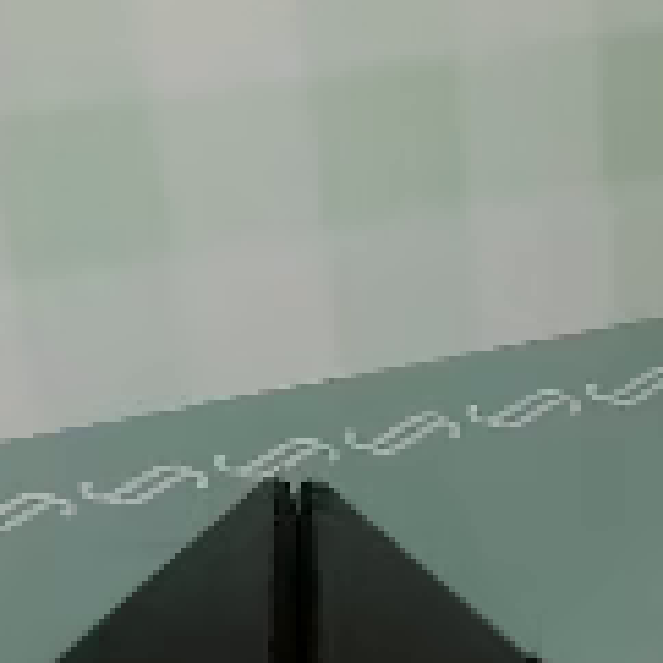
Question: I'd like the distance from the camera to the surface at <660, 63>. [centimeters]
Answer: 35.1 cm.

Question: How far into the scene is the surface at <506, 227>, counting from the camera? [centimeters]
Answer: 34.9 cm.

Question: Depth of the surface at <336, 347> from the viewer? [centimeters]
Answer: 34.3 cm.

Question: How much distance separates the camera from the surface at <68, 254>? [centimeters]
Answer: 32.1 cm.

